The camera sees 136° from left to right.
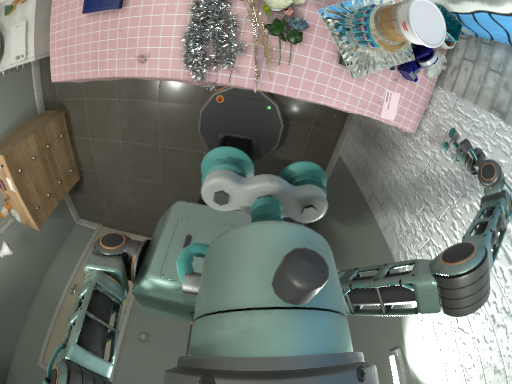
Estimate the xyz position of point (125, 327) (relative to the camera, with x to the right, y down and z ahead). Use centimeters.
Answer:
(-128.1, 133.0, 154.8)

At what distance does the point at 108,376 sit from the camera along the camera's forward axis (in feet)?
0.586

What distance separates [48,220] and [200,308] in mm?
2956

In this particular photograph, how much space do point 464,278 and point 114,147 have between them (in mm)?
2270

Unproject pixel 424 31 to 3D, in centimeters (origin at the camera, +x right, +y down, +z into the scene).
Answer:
(36.0, -34.3, 26.6)

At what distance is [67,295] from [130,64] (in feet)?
8.093

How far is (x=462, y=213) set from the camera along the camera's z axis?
511 mm

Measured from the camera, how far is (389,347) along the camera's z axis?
67.2 centimetres

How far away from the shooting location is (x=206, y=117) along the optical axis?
4.269ft

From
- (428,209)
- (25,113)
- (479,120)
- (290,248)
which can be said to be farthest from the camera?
(25,113)

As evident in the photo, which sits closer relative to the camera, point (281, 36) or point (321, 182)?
point (321, 182)

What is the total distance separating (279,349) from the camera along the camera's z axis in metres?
0.038

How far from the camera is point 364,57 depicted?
0.578m

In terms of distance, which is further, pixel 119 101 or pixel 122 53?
pixel 119 101

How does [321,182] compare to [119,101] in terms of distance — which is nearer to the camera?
[321,182]

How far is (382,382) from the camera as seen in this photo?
59.9 cm

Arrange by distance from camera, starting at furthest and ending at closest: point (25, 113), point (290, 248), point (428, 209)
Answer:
point (25, 113) > point (428, 209) > point (290, 248)

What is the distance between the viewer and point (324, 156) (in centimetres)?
175.1

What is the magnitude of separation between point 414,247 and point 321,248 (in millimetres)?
960

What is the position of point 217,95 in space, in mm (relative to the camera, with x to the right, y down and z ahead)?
(-235, -589, 1211)

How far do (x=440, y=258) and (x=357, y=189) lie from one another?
115.3 cm

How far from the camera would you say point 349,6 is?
0.469 meters

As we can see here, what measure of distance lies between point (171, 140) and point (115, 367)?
2172mm
